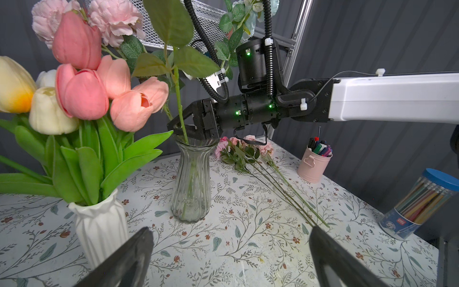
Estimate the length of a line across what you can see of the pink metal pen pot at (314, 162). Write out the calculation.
Physical size ≈ 10.8 cm
Opposite edges: (306, 180), (318, 155)
Apparent size = √((318 − 306)² + (180 − 155)²) = 28 px
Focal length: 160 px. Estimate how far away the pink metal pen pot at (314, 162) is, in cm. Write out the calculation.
Distance = focal length × physical size ÷ apparent size = 160 × 10.8 ÷ 28 = 61.7 cm
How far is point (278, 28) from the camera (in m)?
0.689
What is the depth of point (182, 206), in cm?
37.0
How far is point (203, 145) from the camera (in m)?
0.320
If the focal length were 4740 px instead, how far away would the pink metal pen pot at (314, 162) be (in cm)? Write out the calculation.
Distance = focal length × physical size ÷ apparent size = 4740 × 10.8 ÷ 28 = 1828.3 cm
